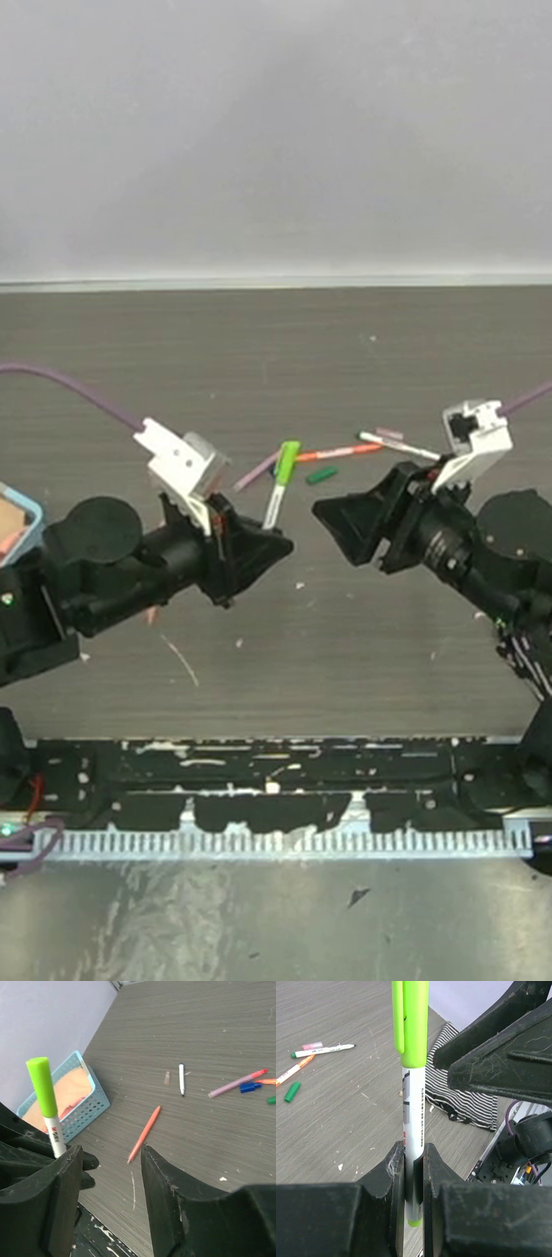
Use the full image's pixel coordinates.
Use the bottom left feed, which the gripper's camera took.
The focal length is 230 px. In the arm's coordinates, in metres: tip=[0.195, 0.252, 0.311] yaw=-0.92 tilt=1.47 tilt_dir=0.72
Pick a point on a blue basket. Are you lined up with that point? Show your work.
Blue basket: at (76, 1104)
Going straight down, the gripper lands at: (222, 1216)
Offset right in the image ≈ -0.253 m
Offset up in the image ≈ 0.274 m
Image right, in the arm's axes = (cos(yaw), sin(yaw)) = (cos(-0.92), sin(-0.92)) = (0.606, -0.796)
Image up, in the arm's axes = (-sin(yaw), cos(yaw)) = (0.796, 0.606)
Move = offset right · image right + offset up · image up = -0.253 · (0.606, -0.796) + 0.274 · (0.796, 0.606) = (0.065, 0.367) m
Target = tip + move = (0.195, 0.252) + (0.065, 0.367) = (0.260, 0.619) m
Length of the move = √(0.065² + 0.367²) = 0.373 m
Lined up (within 0.02 m)? 0.373 ≥ 0.02, so no
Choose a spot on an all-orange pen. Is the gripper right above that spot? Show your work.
All-orange pen: at (144, 1133)
Going straight down, the gripper lands at: (222, 1216)
Offset right in the image ≈ -0.114 m
Offset up in the image ≈ 0.182 m
Image right, in the arm's axes = (cos(yaw), sin(yaw)) = (cos(-0.92), sin(-0.92)) = (0.606, -0.796)
Image up, in the arm's axes = (-sin(yaw), cos(yaw)) = (0.796, 0.606)
Move = offset right · image right + offset up · image up = -0.114 · (0.606, -0.796) + 0.182 · (0.796, 0.606) = (0.076, 0.201) m
Target = tip + move = (0.195, 0.252) + (0.076, 0.201) = (0.271, 0.453) m
Length of the move = √(0.076² + 0.201²) = 0.215 m
Lined up (within 0.02 m)? 0.215 ≥ 0.02, so no
